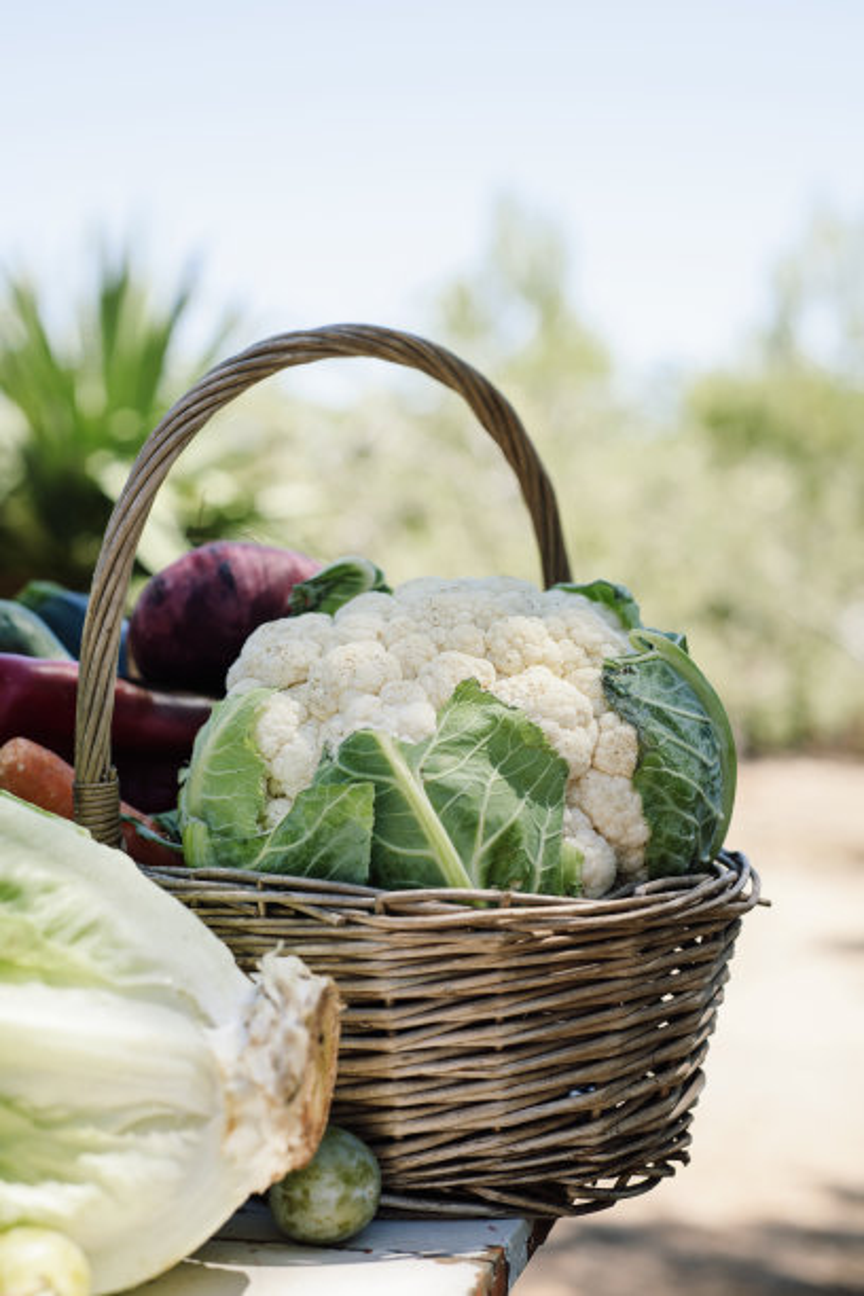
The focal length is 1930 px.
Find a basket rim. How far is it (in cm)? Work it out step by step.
Position in the image: (473, 905)
Endpoints: (142, 871), (761, 901)
Span in pixels = sqrt((761 - 142)**2 + (901 - 871)**2) = 620 px
Physical span ~ 25.0 cm
Depth = focal length * physical span / span in pixels = 1930 * 25.0 / 620 = 77.8 cm
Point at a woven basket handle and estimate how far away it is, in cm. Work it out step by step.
Position in the image: (181, 435)
Endpoints: (79, 676), (452, 354)
Span in pixels = sqrt((452 - 79)**2 + (676 - 354)**2) = 493 px
Physical span ~ 21.9 cm
Depth = focal length * physical span / span in pixels = 1930 * 21.9 / 493 = 85.7 cm
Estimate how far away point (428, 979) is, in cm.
76.9
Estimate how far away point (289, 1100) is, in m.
0.70
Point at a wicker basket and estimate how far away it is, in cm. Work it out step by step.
Position in the image: (439, 975)
Endpoints: (178, 403), (610, 1203)
Span in pixels = sqrt((610 - 178)**2 + (1203 - 403)**2) = 909 px
Physical span ~ 37.3 cm
Depth = focal length * physical span / span in pixels = 1930 * 37.3 / 909 = 79.2 cm
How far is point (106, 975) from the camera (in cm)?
71.5
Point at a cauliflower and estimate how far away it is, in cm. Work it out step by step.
Position in the image: (422, 676)
Endpoints: (248, 642), (634, 735)
Span in pixels = sqrt((634 - 248)**2 + (735 - 642)**2) = 397 px
Physical span ~ 18.1 cm
Depth = focal length * physical span / span in pixels = 1930 * 18.1 / 397 = 88.0 cm
